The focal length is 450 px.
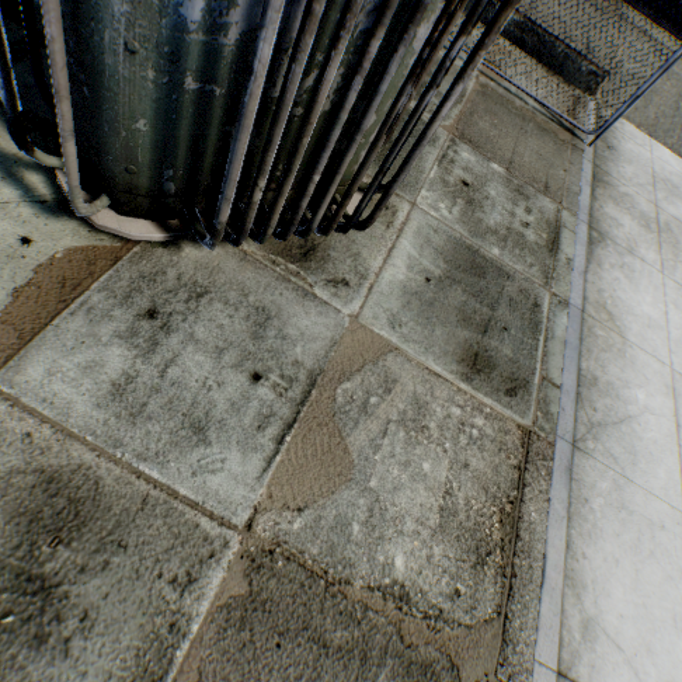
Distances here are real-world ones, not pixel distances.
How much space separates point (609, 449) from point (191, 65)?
4.89 metres

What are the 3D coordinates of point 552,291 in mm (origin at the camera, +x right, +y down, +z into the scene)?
(2545, -609, 5504)

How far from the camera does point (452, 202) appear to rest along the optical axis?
18.3 ft

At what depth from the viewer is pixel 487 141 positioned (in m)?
6.70

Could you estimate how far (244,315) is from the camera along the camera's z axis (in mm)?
3685

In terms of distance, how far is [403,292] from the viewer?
4517mm

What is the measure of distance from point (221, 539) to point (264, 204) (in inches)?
105

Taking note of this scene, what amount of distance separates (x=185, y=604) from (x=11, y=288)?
2395 mm

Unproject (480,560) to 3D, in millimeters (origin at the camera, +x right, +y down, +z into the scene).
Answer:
(1051, 1659, 3494)

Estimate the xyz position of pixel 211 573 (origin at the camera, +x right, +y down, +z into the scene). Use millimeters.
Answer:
(-795, 1411, 2757)

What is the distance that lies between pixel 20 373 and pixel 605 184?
8.44 metres

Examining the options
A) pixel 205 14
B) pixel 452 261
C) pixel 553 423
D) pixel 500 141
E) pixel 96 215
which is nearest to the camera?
pixel 205 14

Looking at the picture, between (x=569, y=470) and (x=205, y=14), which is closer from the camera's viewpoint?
(x=205, y=14)

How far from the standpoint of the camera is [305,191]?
318 cm

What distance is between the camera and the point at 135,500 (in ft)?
9.09

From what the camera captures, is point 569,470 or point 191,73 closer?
point 191,73

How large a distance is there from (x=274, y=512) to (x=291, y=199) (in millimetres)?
2655

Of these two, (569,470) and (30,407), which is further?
(569,470)

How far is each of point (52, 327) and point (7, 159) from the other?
63.4 inches

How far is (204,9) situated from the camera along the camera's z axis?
2310 mm

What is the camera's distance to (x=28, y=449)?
8.76ft

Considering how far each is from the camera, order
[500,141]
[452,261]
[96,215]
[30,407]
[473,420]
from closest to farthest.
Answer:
[30,407]
[96,215]
[473,420]
[452,261]
[500,141]

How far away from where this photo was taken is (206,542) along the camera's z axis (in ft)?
9.26
